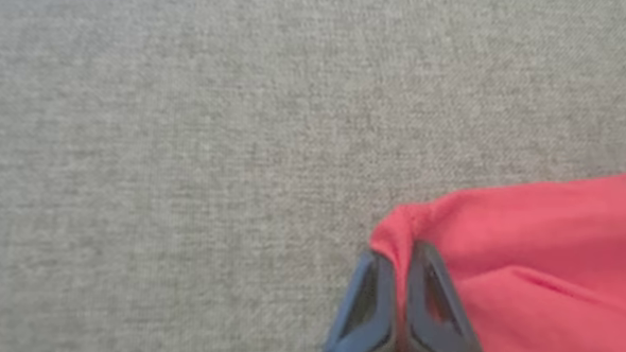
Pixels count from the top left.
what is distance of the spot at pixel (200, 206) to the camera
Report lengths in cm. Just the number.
10.5

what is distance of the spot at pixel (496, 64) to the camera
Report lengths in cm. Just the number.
12.6

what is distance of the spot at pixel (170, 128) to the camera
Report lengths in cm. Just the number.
11.4

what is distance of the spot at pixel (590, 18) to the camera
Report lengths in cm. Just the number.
13.6

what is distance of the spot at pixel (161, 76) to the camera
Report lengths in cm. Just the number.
12.1

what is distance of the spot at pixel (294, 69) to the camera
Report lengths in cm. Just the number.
12.2

